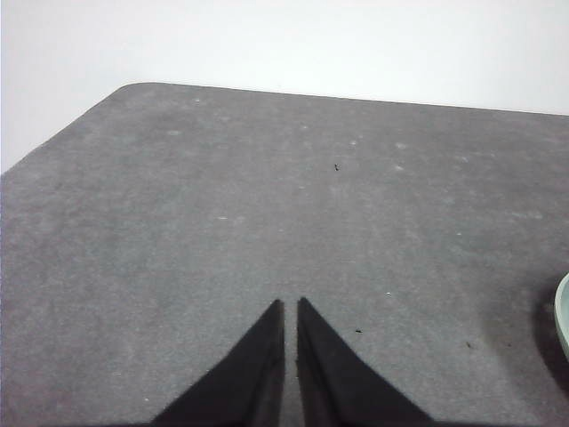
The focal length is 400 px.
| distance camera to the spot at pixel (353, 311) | 28.4 centimetres |
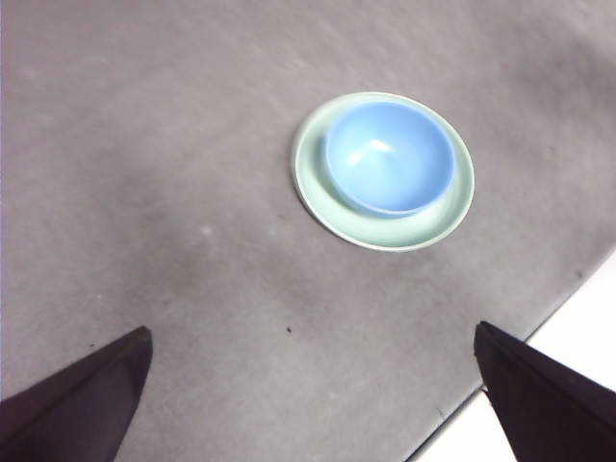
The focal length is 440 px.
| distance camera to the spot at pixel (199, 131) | 51.5 centimetres |
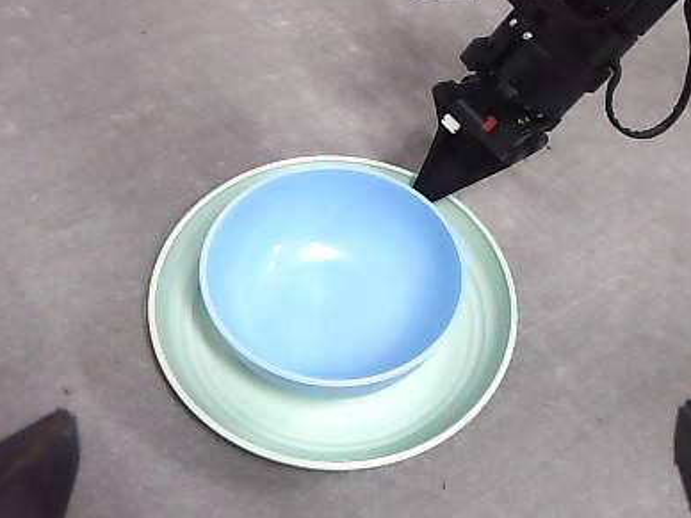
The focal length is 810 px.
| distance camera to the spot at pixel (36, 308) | 44.9 centimetres |
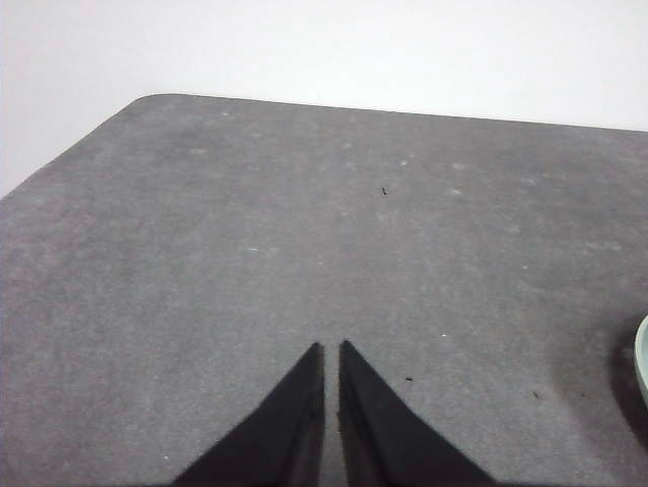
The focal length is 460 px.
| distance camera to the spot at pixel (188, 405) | 24.5 centimetres |
